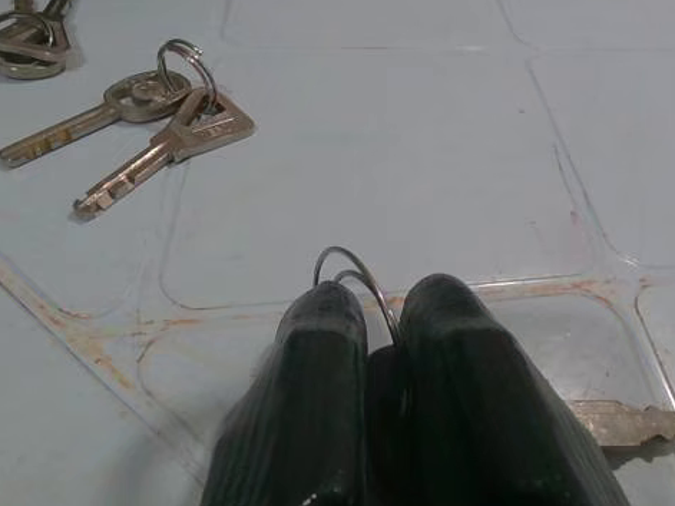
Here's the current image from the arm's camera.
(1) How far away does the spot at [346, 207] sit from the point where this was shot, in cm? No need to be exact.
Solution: Roughly 15 centimetres.
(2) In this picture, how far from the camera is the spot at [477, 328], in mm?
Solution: Roughly 78 millimetres.
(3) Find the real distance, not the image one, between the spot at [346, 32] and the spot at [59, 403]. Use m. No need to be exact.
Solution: Roughly 0.17 metres.
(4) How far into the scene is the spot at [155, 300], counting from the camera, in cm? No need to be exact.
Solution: Roughly 13 centimetres.
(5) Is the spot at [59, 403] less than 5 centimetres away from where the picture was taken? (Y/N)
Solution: N.
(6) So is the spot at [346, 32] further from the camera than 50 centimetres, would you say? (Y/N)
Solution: N.
